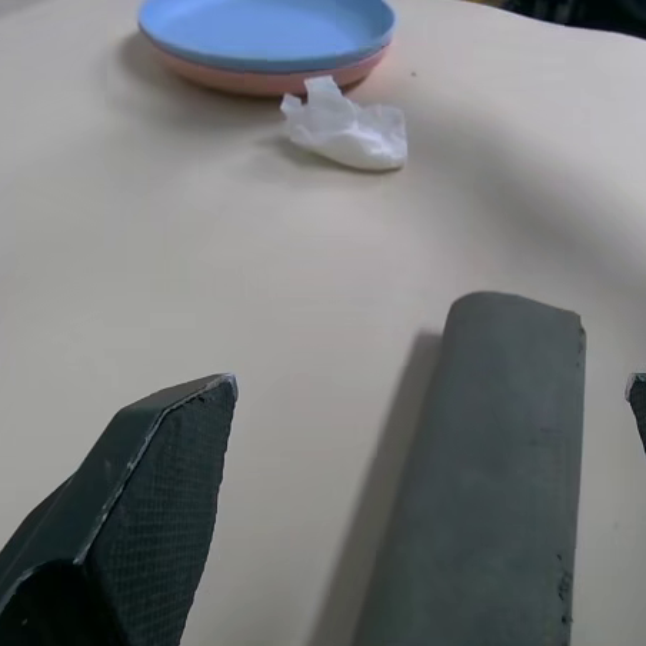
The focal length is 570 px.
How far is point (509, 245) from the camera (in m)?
0.306
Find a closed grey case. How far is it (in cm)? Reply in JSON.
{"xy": [489, 488], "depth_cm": 16.8}
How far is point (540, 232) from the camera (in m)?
0.318
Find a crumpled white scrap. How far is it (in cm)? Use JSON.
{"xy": [342, 129], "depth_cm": 33.3}
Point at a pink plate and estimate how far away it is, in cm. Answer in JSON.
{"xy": [260, 79], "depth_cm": 37.4}
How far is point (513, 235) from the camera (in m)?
0.313
